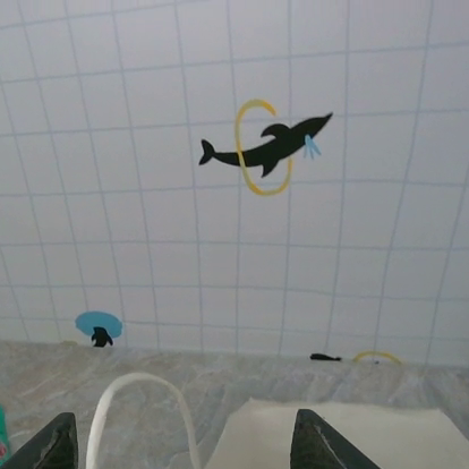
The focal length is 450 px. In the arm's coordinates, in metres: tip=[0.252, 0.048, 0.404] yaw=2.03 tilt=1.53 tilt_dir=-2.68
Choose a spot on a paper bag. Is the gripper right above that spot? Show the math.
Paper bag: pixel (431, 467)
Spot straight below the gripper: below the picture
Error right in the picture ≈ 0.131 m
Error up in the picture ≈ 0.110 m
Picture right, in the arm's axes = (cos(yaw), sin(yaw)) = (cos(2.03), sin(2.03)) = (-0.443, 0.896)
Picture up, in the arm's axes = (-sin(yaw), cos(yaw)) = (-0.896, -0.443)
Move = error right × picture right + error up × picture up = 0.131 × (-0.443, 0.896) + 0.110 × (-0.896, -0.443) = (-0.157, 0.069) m
Goal = tip + move = (0.252, 0.048) + (-0.157, 0.069) = (0.095, 0.117) m
Distance to move = √((-0.157)² + 0.069²) = 0.171 m
Lined up (within 0.02 m)? 0.171 ≥ 0.02, so no
